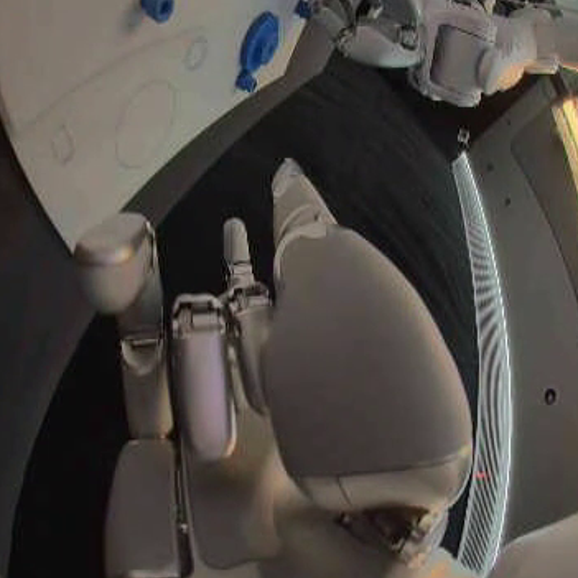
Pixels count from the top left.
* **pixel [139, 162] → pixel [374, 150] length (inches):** 55.3
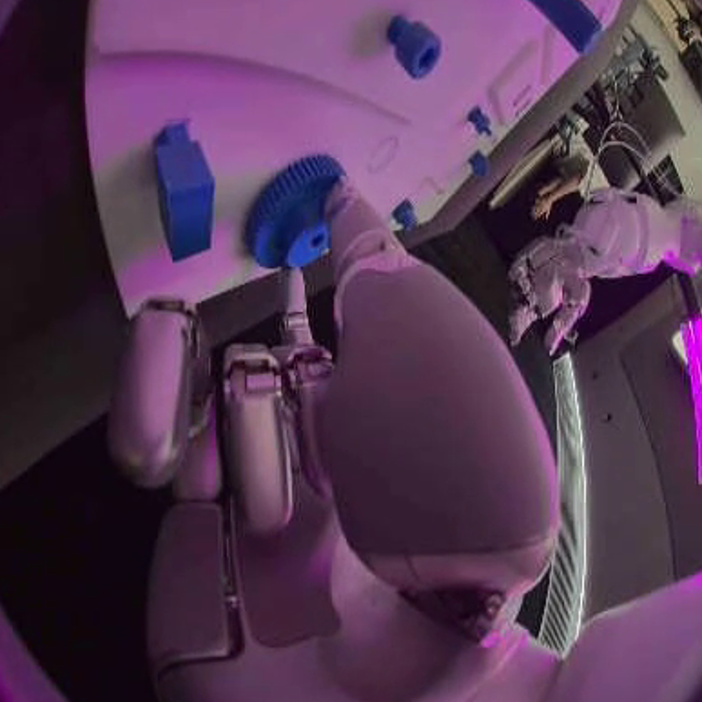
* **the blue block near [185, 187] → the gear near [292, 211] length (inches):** 2.4
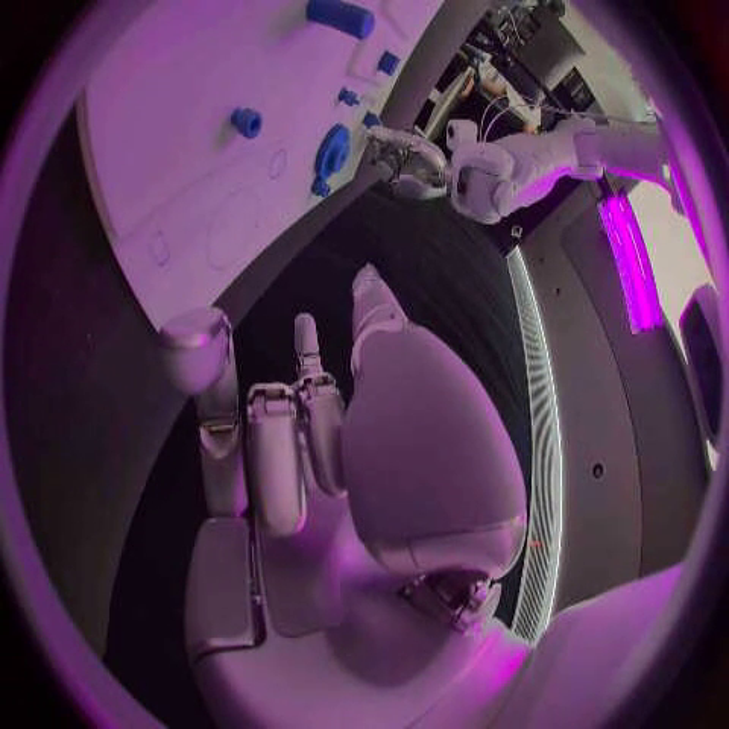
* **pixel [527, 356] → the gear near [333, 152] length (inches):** 70.9
